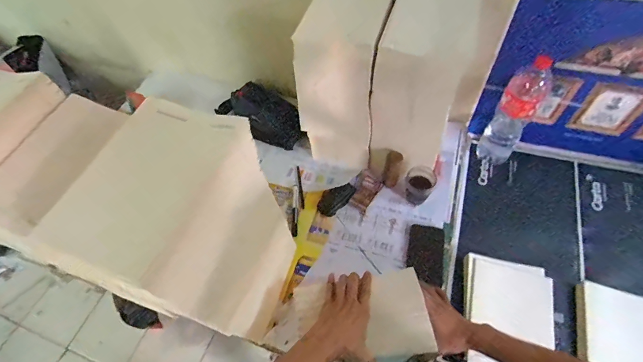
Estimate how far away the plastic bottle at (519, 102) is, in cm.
86.8
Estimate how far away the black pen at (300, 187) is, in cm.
91.7
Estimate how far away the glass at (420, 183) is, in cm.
84.7
